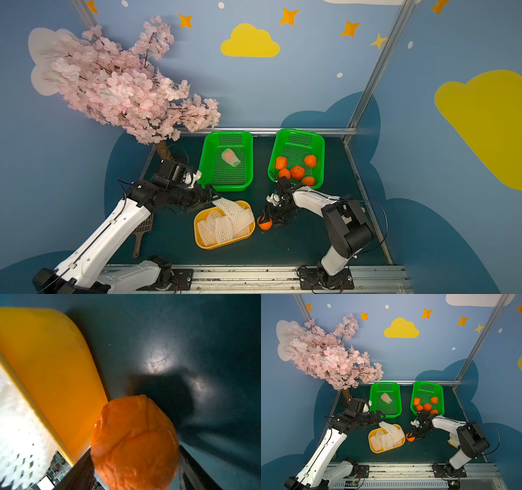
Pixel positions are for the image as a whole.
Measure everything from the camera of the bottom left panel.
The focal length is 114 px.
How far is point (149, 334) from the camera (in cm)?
7.6
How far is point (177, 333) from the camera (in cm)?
6.6
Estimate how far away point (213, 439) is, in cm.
8.4
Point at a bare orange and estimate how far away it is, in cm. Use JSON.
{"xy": [134, 447], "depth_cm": 7.1}
